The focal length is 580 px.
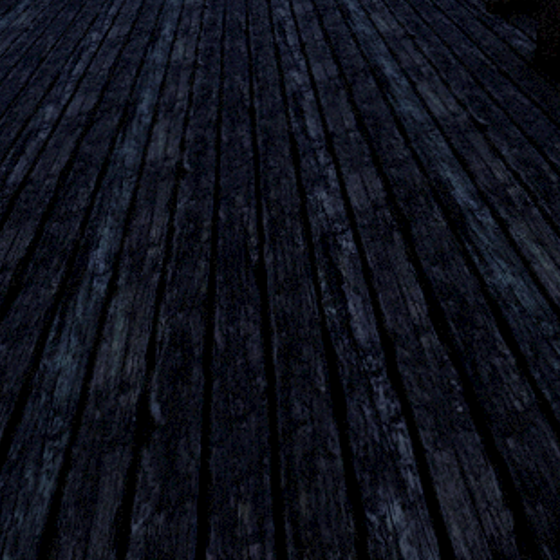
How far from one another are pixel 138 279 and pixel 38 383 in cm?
69

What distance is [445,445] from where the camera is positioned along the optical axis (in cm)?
198

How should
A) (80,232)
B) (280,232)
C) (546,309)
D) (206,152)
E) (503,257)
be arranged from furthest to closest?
(206,152)
(80,232)
(280,232)
(503,257)
(546,309)

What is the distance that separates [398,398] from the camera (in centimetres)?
218

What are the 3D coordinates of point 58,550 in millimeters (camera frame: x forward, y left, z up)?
(2016, 682, -864)

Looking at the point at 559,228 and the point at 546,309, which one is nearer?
the point at 546,309

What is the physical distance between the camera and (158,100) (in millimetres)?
4952

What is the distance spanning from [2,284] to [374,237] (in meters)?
1.91

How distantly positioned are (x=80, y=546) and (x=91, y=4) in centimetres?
736

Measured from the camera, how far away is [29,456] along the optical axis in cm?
234

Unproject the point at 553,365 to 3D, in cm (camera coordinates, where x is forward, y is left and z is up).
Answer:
(213, -109, -34)

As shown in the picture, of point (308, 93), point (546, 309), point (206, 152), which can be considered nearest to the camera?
point (546, 309)

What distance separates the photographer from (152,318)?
2828 mm

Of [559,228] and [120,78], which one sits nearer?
[559,228]

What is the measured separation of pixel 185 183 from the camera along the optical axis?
377 cm

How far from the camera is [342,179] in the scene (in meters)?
3.52

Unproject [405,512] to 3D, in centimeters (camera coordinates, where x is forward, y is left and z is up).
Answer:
(183, -42, -75)

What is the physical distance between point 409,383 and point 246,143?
2399mm

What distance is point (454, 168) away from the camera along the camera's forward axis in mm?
3375

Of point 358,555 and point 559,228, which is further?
point 559,228

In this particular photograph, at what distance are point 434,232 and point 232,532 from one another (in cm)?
175

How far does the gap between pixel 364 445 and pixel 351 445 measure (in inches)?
1.8

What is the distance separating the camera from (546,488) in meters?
1.77
